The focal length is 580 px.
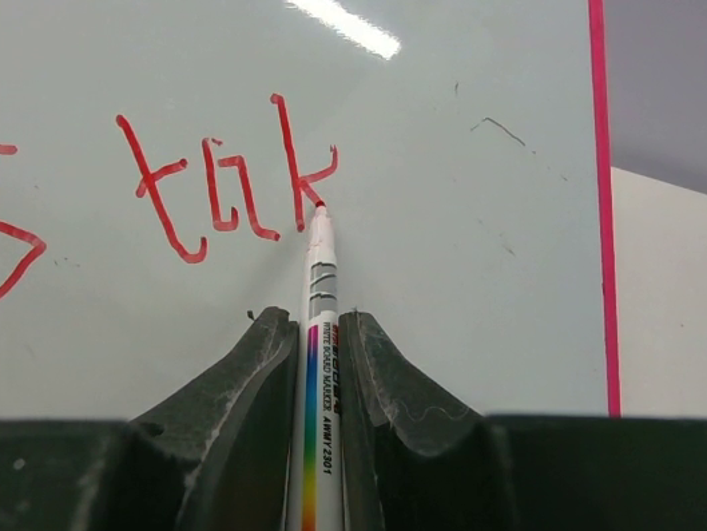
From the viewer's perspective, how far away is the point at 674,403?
366 millimetres

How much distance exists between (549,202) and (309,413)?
0.13 metres

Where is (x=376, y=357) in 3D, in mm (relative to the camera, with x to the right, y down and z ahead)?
(4, 17, 106)

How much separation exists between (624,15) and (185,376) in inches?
14.81

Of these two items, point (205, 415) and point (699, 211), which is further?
point (699, 211)

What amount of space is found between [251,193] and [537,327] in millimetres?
112

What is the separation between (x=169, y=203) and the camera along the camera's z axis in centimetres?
18.5

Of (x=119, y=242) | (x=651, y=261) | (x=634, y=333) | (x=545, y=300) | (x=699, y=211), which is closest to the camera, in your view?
(x=119, y=242)

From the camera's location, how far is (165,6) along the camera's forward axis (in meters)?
0.17

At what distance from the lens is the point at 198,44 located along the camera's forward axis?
17.3cm

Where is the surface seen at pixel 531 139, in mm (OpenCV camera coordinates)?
(61, -43, 201)

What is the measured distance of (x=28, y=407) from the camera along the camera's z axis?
18.9 cm

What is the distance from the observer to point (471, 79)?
0.19m

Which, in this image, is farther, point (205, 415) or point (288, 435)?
point (288, 435)

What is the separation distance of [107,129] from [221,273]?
0.06 m

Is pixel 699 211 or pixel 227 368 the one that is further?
pixel 699 211

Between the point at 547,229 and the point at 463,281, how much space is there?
0.04 m

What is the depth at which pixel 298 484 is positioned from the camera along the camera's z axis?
0.349ft

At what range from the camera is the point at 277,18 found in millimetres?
176

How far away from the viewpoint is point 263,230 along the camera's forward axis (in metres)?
0.20

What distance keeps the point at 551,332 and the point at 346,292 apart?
7.7cm

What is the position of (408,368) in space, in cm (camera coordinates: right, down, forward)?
(0.9, 1.8, 10.1)

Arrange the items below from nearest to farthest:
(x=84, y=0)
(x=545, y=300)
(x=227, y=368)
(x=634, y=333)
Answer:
(x=227, y=368) < (x=84, y=0) < (x=545, y=300) < (x=634, y=333)
